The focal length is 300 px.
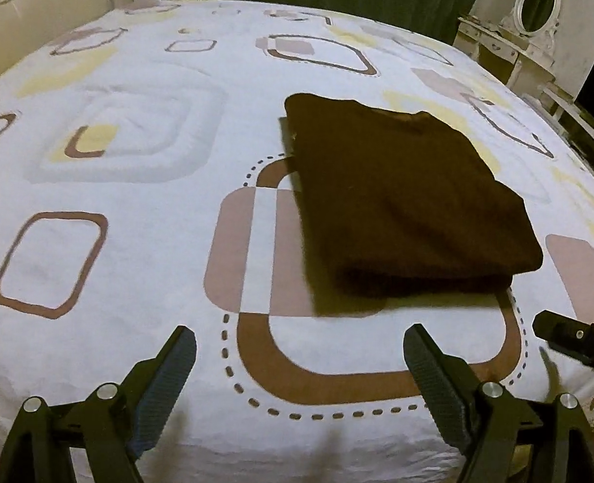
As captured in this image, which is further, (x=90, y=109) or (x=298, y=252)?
(x=90, y=109)

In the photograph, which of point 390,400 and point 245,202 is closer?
point 390,400

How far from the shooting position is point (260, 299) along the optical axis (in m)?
0.194

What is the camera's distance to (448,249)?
21.0 cm

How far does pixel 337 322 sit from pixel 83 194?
9.85 inches

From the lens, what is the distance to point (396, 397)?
16.5 centimetres

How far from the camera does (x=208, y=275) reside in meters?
0.199

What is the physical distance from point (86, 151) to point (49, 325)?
8.07 inches

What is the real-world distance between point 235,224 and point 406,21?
319.3 centimetres

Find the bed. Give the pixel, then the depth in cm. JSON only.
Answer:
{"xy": [110, 263], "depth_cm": 19.4}

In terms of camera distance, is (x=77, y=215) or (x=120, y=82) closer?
(x=77, y=215)

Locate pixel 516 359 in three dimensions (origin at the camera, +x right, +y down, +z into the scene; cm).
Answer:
(18.8, 10.0, 19.2)

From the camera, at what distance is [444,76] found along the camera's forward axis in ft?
2.246

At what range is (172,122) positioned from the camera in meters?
0.315

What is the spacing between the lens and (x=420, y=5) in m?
2.109

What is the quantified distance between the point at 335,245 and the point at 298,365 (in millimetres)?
85

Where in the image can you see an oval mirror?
[538, 9]

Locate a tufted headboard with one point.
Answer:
[3,19]

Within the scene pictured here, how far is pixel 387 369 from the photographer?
17.7 centimetres

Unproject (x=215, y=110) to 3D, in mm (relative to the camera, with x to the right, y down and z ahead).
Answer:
(-102, -165, 342)

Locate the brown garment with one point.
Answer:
(403, 204)
